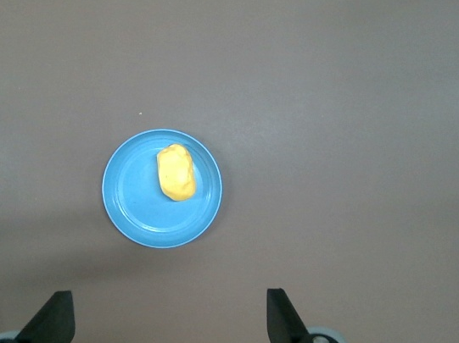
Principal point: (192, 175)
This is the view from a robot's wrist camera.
- Where is the potato located with respect to the camera? Answer as x, y, z in mm, with axes x right, y up, z backward.
= (-26, 3, -511)
